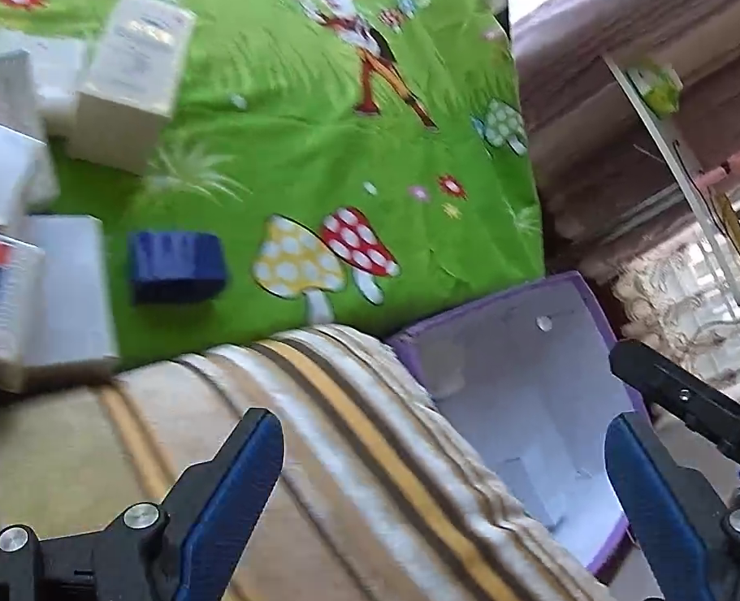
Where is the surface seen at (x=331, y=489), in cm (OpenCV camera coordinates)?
(-1.5, 6.6, 16.8)

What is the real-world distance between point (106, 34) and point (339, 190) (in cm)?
19.5

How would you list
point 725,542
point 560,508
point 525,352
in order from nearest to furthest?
point 725,542 < point 560,508 < point 525,352

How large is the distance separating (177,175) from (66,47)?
0.117m

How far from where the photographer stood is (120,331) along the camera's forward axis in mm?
219

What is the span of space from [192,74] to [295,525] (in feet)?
0.962

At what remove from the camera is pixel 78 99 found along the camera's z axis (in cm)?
19.8

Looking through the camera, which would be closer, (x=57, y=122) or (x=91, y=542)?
(x=91, y=542)

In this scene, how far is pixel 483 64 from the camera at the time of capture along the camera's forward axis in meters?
0.502

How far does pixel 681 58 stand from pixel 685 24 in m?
0.236

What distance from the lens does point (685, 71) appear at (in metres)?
1.230

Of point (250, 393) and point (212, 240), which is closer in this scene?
point (250, 393)

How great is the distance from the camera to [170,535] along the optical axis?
73 mm

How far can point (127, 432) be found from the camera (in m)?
0.156

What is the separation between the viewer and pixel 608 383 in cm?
51.8

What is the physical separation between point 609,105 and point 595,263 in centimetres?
63.6

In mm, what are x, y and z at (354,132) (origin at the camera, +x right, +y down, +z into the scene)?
(-15, -135, 391)

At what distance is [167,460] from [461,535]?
111 millimetres

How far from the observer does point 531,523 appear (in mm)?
218

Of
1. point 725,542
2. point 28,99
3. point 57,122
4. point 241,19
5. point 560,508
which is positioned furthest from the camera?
point 560,508

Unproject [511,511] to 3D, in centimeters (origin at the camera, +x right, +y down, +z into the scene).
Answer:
(6.3, 9.9, 21.3)

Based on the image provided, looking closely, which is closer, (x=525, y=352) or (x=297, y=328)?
(x=297, y=328)

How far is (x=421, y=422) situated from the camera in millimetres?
225
